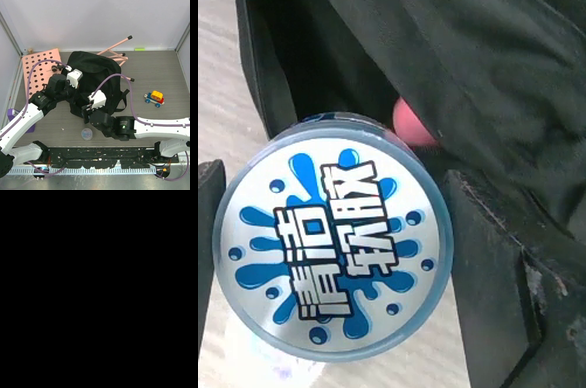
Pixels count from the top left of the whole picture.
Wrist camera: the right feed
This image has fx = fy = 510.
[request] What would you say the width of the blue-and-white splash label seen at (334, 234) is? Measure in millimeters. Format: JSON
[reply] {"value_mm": 57}
